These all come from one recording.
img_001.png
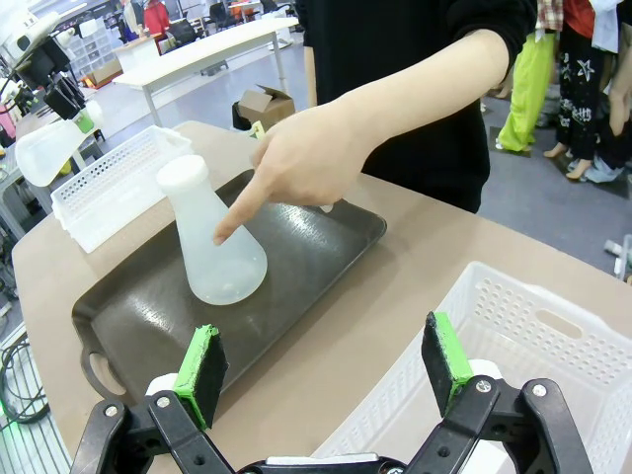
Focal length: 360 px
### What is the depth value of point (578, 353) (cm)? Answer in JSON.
{"estimate_cm": 26.9}

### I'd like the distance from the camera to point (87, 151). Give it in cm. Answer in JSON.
{"estimate_cm": 258.6}

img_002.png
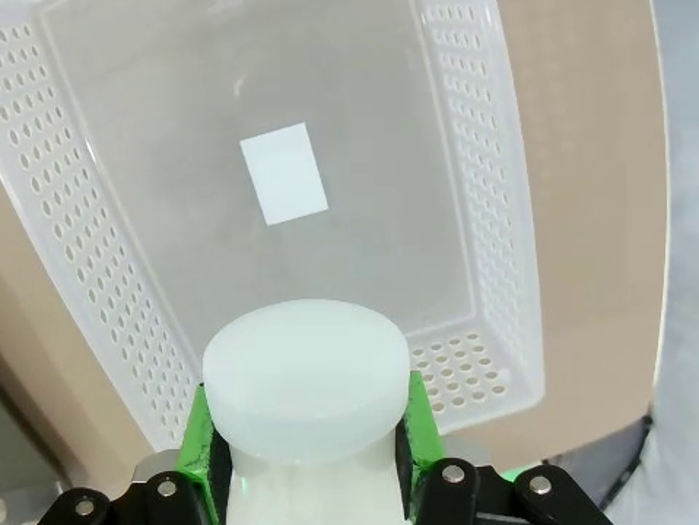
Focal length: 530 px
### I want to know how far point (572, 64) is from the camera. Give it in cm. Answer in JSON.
{"estimate_cm": 27.4}

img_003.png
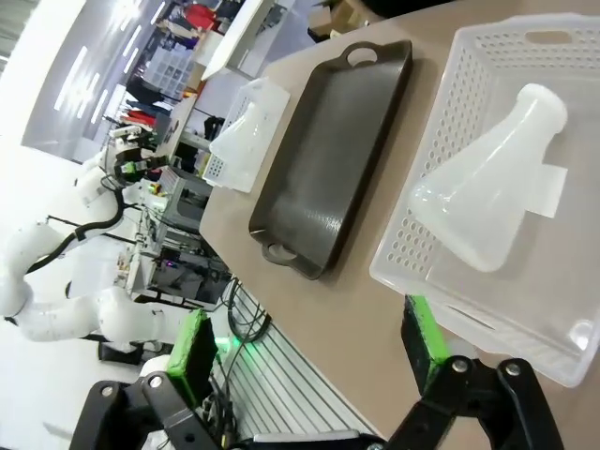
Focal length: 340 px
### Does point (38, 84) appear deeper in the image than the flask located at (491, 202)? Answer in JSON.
{"estimate": true}

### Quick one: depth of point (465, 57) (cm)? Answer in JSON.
{"estimate_cm": 30.5}

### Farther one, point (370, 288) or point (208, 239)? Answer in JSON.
{"estimate": "point (208, 239)"}

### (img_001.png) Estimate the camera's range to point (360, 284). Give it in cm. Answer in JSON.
{"estimate_cm": 41.9}

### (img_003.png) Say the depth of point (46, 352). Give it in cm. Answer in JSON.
{"estimate_cm": 266.4}

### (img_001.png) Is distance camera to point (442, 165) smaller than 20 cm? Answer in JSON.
{"estimate": false}

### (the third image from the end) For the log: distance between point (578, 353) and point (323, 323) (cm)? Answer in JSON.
{"estimate_cm": 27.4}

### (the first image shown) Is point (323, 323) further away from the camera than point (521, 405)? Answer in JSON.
{"estimate": true}

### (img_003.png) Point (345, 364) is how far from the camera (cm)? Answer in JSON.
{"estimate_cm": 41.1}

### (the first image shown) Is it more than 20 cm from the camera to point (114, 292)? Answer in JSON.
{"estimate": true}

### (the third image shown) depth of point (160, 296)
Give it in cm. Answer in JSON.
{"estimate_cm": 254.9}

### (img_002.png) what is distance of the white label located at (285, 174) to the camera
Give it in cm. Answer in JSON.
{"estimate_cm": 28.2}

